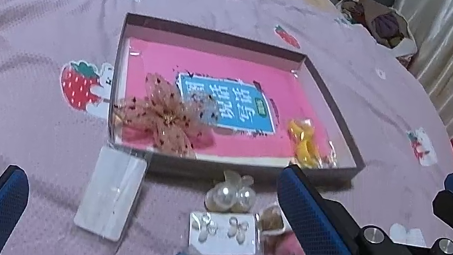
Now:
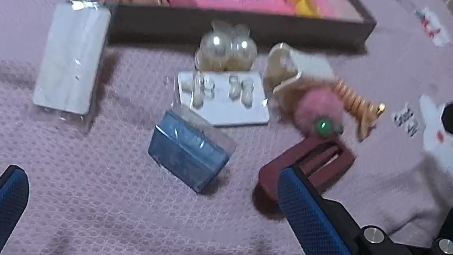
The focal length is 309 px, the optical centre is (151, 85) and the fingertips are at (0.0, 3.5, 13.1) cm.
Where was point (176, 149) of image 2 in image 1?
out of view
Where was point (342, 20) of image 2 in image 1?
[334, 167]
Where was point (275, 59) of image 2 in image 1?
[269, 210]
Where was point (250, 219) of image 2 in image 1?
out of view
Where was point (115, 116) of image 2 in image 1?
[138, 242]
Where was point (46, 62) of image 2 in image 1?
[89, 195]
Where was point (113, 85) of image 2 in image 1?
[139, 216]
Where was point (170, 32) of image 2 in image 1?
[189, 174]
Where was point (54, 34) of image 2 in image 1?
[97, 174]
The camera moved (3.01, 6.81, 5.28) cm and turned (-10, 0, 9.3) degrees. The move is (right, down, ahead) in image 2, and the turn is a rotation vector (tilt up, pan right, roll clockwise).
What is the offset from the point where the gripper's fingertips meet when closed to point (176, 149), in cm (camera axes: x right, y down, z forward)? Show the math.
In image 1: out of view, so can't triangulate
Depth by eye ~ 16.6 cm
Right of the camera = (x - centre x) * depth / focal length = (176 - 151) * 16.6 / 309 = 1.3 cm
Down from the camera = (y - centre y) * depth / focal length = (149 - 85) * 16.6 / 309 = 3.4 cm
Offset = (right, down, depth) - fingertips = (1.3, 3.4, 16.6) - (0.0, 3.5, 13.1) = (1.3, -0.1, 3.5) cm
Between the fingers? no
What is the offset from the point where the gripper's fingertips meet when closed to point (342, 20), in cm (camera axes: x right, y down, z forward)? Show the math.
In image 1: (334, 167)
Lens distortion: too large to triangulate
Depth by eye ~ 24.6 cm
Right of the camera ~ 18.1 cm
Down from the camera ~ -6.1 cm
Offset = (right, down, depth) - fingertips = (18.1, -6.1, 24.6) - (0.0, 3.5, 13.1) = (18.1, -9.6, 11.5) cm
Between the fingers? no
